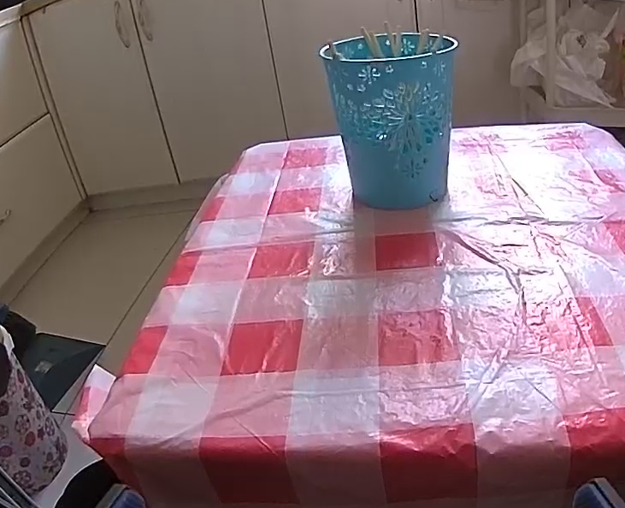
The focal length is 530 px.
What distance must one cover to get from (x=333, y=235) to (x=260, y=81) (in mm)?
998

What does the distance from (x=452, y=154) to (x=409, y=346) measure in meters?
0.34

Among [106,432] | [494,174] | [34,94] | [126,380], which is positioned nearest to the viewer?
[106,432]

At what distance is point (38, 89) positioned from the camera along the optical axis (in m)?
1.46

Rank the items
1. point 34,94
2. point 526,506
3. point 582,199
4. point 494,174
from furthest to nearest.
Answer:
point 34,94
point 494,174
point 582,199
point 526,506

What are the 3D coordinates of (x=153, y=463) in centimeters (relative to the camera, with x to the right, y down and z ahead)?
(-10.7, 13.3, 31.5)

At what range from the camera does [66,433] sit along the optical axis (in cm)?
92.2

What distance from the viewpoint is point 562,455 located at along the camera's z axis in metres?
0.26

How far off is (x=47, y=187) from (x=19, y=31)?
0.52 meters

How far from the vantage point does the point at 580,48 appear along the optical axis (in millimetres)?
909

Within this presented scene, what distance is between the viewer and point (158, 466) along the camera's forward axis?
316 mm

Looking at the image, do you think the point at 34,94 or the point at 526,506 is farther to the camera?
the point at 34,94

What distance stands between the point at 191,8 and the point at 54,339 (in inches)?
35.90

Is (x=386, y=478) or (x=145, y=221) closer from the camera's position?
(x=386, y=478)

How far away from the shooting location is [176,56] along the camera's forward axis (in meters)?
1.37

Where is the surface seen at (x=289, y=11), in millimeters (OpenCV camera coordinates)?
(-69, -624, 1249)

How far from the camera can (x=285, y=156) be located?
68.2 cm

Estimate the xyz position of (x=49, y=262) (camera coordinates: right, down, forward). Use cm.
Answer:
(-83.5, -0.3, 152.7)

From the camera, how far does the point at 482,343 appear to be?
1.132 feet

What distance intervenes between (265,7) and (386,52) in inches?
33.46

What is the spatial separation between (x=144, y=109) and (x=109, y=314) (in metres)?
0.63

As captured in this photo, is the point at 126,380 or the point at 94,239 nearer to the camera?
the point at 126,380

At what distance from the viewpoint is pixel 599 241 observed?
42.8 centimetres
